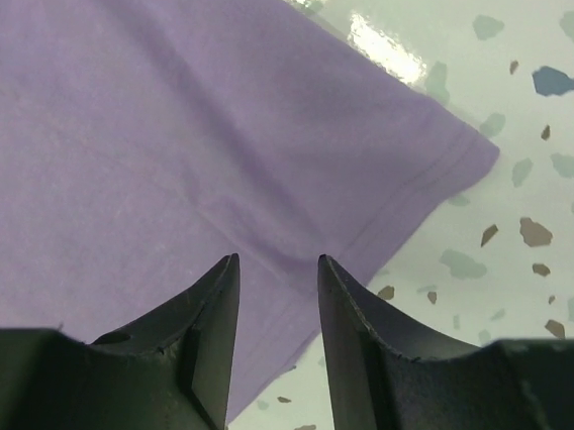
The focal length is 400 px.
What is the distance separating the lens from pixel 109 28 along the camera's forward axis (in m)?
0.171

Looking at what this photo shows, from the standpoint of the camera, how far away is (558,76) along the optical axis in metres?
0.169

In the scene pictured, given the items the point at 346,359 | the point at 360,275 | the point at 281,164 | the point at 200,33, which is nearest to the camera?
the point at 346,359

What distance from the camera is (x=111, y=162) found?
19.6 centimetres

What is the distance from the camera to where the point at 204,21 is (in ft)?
0.551

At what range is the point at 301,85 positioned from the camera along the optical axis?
176 mm

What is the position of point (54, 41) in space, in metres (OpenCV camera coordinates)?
(-0.104, -0.077, 0.174)

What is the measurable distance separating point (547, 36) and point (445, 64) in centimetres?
4.1

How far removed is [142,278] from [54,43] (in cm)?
12.5

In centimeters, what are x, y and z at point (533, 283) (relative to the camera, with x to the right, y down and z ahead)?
(13.0, 3.6, 21.0)

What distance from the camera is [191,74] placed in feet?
0.580

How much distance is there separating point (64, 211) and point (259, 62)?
13.0cm

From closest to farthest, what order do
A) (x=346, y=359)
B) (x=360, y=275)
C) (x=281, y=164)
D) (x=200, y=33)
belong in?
(x=346, y=359)
(x=200, y=33)
(x=281, y=164)
(x=360, y=275)

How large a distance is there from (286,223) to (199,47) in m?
0.092

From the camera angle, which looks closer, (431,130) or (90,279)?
(431,130)

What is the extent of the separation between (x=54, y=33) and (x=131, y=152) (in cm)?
6.0

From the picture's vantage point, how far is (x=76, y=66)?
0.178 metres

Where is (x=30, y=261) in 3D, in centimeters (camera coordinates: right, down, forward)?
(-14.7, 2.7, 22.4)

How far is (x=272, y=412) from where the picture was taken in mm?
261

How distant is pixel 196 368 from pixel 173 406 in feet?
0.044

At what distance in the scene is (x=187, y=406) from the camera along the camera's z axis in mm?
69

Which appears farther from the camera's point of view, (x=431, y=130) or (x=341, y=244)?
(x=341, y=244)

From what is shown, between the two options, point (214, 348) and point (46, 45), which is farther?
point (46, 45)
